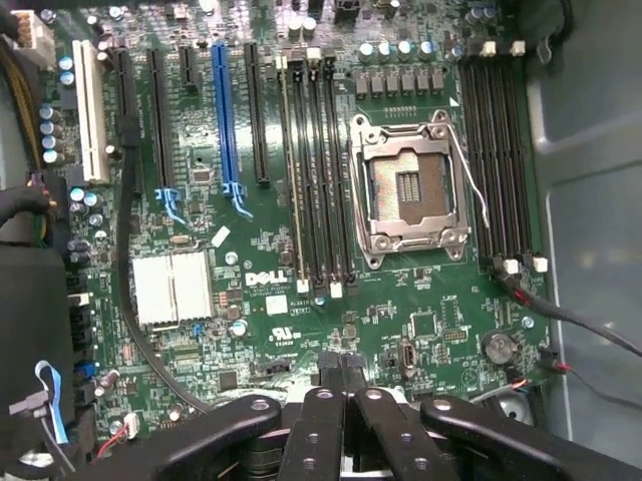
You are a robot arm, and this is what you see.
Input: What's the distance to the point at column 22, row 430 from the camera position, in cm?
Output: The point at column 22, row 430 is at a depth of 18.1 cm.
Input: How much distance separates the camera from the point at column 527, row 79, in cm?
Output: Relative to the camera, the point at column 527, row 79 sits at a depth of 27.6 cm.
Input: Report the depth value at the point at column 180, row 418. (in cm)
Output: Relative to the camera, the point at column 180, row 418 sits at a depth of 25.2 cm.
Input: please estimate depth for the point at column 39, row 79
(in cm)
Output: In camera coordinates, the point at column 39, row 79 has a depth of 24.7 cm.
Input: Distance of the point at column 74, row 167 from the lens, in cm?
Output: From where the picture was taken, the point at column 74, row 167 is about 24.6 cm away.
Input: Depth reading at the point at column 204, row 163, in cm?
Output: The point at column 204, row 163 sits 25.7 cm from the camera.
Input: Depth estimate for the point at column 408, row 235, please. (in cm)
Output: The point at column 408, row 235 sits 26.1 cm from the camera.
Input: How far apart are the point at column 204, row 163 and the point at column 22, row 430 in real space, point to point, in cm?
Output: Taking depth into account, the point at column 204, row 163 and the point at column 22, row 430 are 17.0 cm apart.
